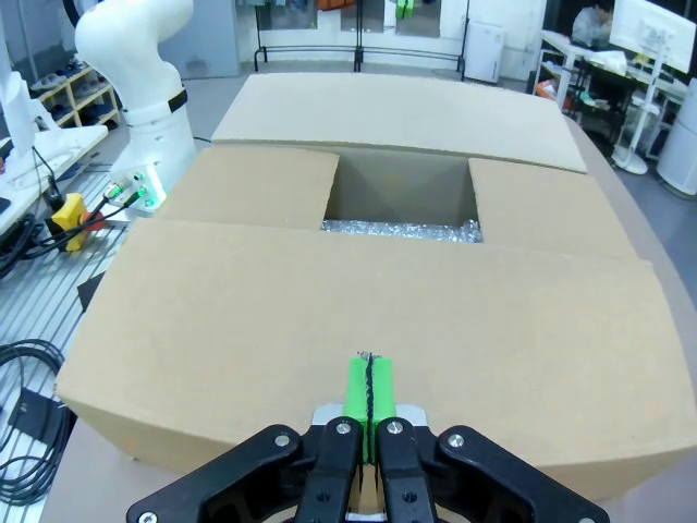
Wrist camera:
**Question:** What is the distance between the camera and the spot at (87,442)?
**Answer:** About 23.3 centimetres.

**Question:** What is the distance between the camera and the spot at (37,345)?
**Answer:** About 44.4 centimetres.

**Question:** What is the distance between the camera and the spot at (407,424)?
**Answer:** About 10.5 centimetres.

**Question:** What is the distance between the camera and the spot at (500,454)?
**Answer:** About 8.9 centimetres.

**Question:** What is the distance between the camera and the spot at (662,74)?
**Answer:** About 208.8 centimetres.

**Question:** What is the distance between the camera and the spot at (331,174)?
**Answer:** About 29.7 centimetres.

